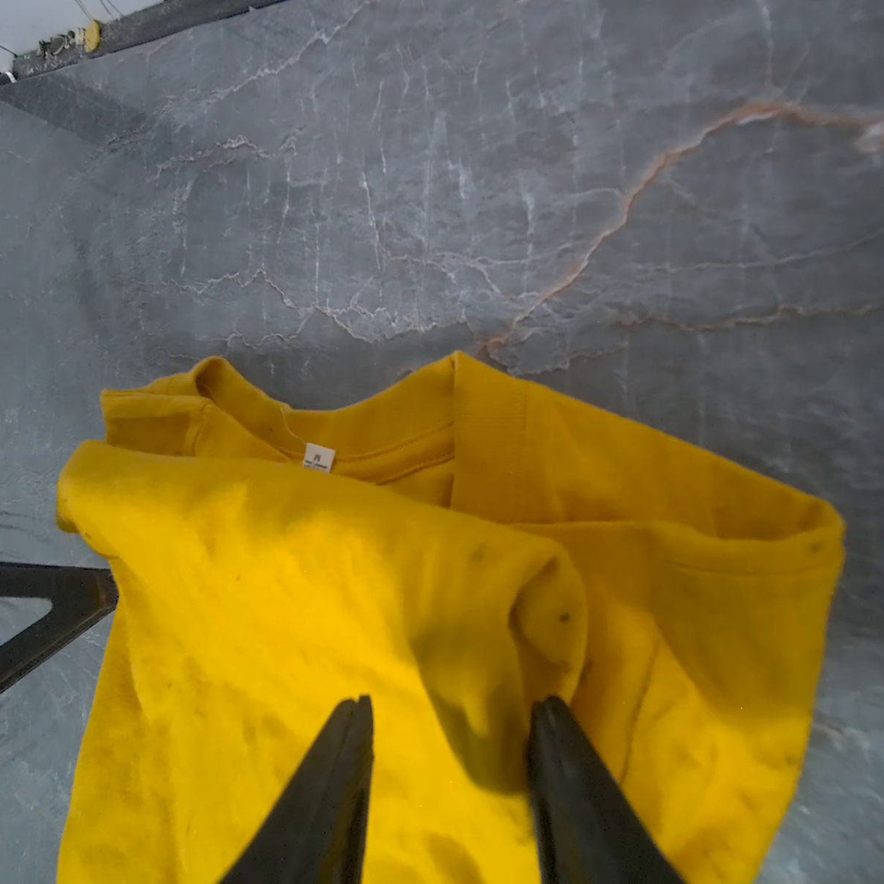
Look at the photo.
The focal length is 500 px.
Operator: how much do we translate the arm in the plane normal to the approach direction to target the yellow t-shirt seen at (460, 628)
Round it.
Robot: Right: 0.00 m; up: 0.01 m
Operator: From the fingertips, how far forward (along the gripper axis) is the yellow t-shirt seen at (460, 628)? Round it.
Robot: 0.01 m
